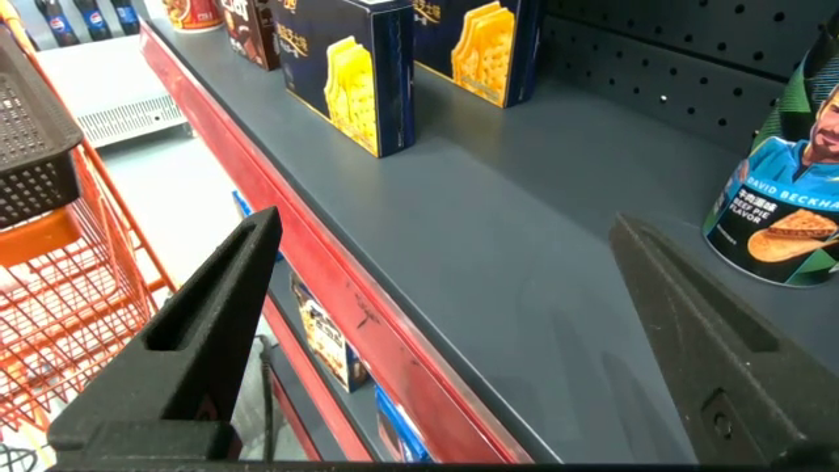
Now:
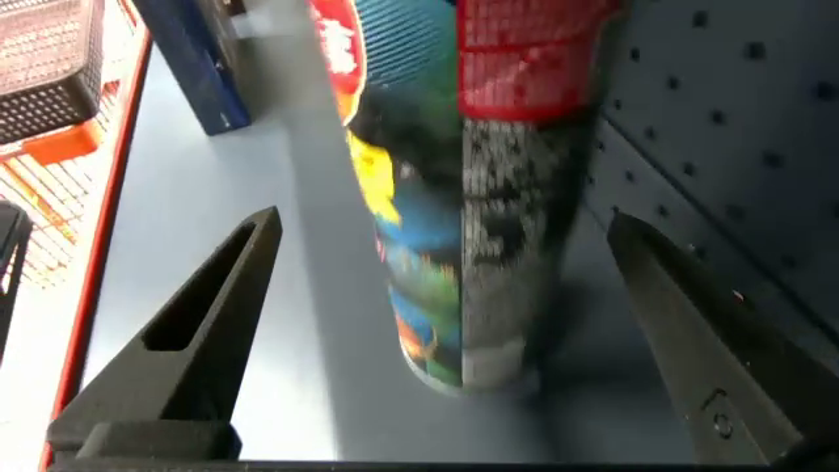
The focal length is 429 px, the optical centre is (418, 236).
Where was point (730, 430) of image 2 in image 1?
on the gripper
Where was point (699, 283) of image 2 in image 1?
on the gripper
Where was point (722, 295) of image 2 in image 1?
on the gripper
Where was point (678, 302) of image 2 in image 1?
on the gripper
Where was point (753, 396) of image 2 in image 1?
on the gripper
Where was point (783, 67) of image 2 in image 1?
out of view
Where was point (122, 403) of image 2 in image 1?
on the gripper
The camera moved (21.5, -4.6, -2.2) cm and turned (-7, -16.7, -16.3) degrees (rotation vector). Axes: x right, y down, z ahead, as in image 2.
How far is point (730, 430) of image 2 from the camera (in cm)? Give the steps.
Match in image 1: it moves with the camera, so can't triangulate
Estimated depth ≈ 7.5 cm
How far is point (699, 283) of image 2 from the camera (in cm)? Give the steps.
Match in image 1: it moves with the camera, so can't triangulate
Estimated depth ≈ 8.9 cm
